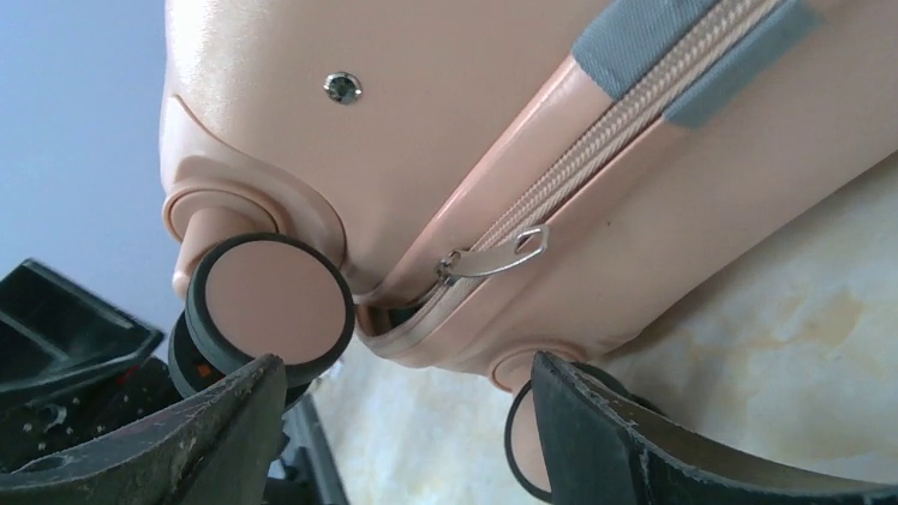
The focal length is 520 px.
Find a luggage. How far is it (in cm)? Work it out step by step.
Position in the image: (502, 192)
Endpoints: (167, 196), (825, 196)
Size in the image = 825 − 167 = 658 px
Actual size ≈ 21.3 cm
Depth = focal length × actual size / size in the image = 520 × 21.3 / 658 = 16.8 cm
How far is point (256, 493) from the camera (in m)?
0.12
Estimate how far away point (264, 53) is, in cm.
13.7
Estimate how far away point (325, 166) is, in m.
0.16
